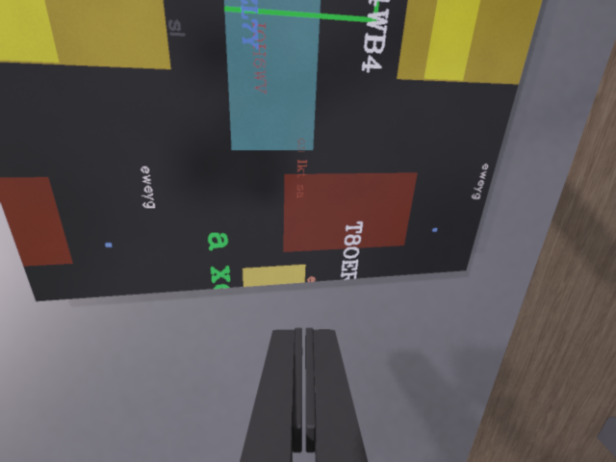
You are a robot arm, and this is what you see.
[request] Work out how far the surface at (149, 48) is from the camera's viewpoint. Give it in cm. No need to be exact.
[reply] About 13 cm.
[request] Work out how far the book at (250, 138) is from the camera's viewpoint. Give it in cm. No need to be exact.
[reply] About 15 cm.
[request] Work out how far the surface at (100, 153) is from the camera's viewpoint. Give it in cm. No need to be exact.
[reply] About 14 cm.
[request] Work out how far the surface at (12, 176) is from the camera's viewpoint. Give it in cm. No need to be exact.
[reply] About 14 cm.
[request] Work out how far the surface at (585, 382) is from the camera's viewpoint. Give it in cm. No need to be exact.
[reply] About 168 cm.
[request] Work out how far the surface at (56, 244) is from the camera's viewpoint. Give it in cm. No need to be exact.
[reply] About 15 cm.
